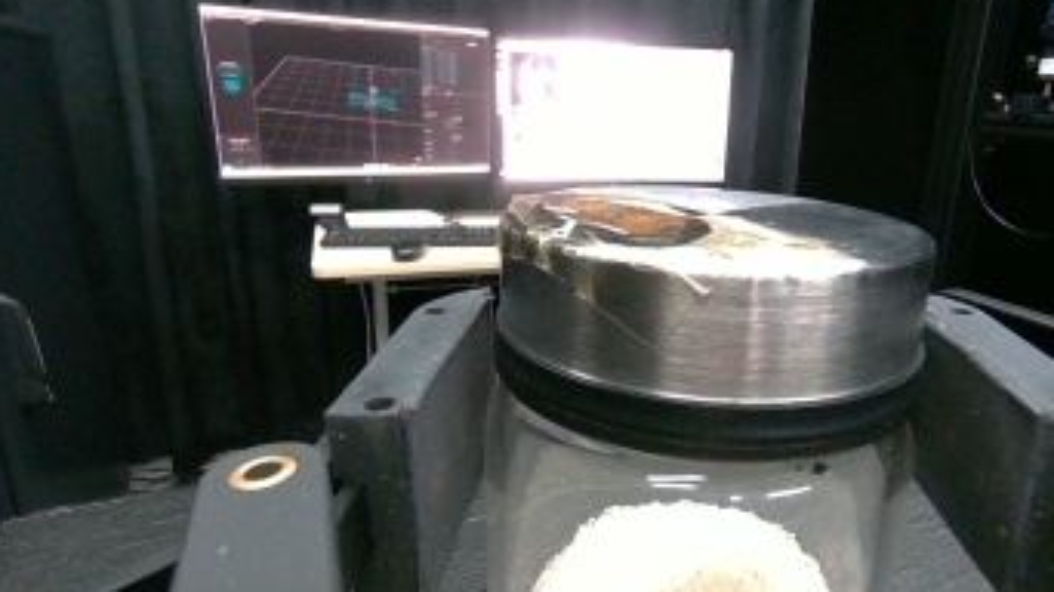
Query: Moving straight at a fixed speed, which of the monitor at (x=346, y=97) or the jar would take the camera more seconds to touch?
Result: the monitor
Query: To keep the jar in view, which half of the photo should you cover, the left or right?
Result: left
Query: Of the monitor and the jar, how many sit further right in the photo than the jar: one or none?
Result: none
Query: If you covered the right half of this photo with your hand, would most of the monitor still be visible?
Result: yes
